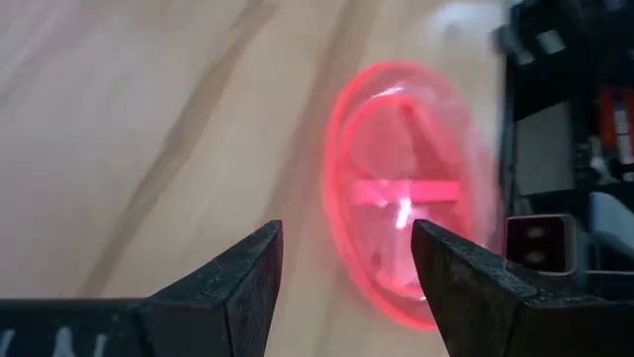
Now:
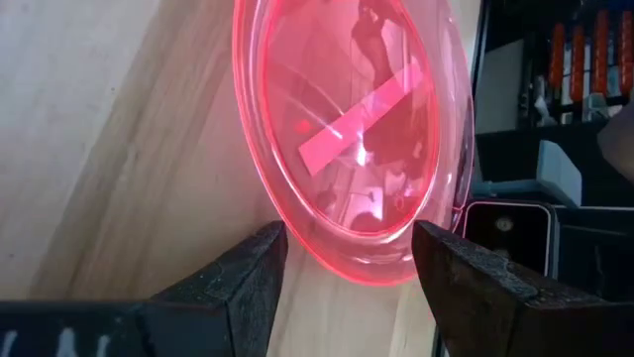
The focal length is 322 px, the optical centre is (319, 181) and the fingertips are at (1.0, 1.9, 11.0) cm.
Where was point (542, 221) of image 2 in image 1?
[560, 229]
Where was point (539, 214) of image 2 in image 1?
[557, 223]
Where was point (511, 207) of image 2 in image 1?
[536, 219]
